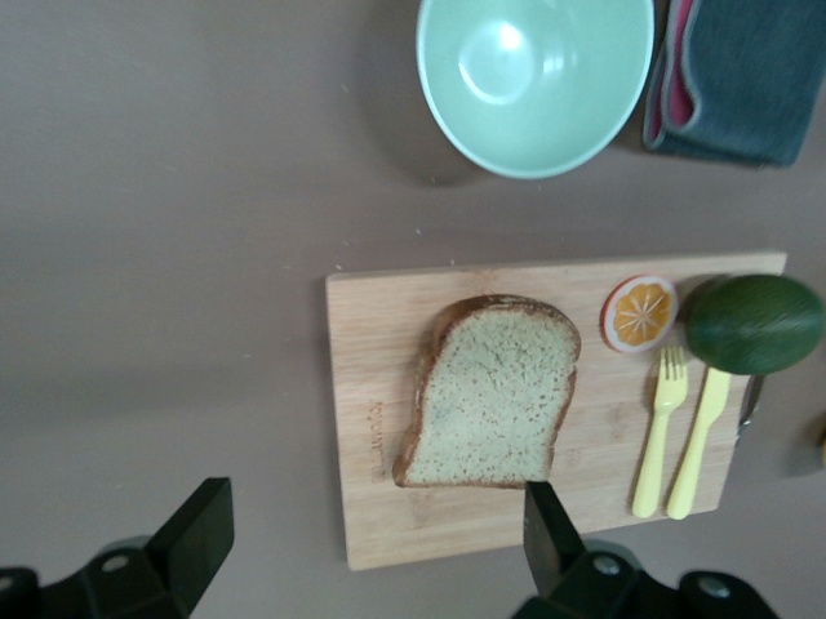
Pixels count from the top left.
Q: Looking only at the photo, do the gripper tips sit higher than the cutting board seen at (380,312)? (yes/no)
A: No
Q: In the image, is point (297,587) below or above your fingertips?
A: Below
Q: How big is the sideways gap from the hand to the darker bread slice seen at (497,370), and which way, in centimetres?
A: Right 6.6 centimetres
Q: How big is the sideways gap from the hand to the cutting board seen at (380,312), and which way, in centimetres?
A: Left 1.1 centimetres
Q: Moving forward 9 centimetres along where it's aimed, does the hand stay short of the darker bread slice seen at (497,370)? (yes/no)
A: Yes
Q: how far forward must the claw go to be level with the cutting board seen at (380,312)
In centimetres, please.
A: 15.8 centimetres
